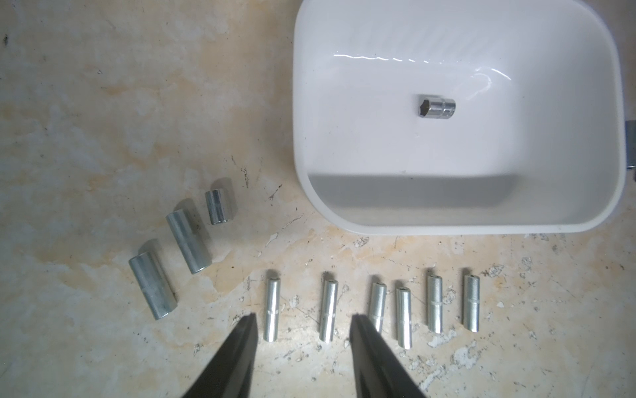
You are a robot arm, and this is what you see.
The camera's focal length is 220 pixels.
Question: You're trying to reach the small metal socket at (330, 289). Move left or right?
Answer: right

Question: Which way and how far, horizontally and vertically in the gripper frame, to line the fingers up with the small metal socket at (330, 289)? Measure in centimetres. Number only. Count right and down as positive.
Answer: 1.7, 6.2

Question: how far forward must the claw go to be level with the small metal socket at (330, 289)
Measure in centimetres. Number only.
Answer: 7.5

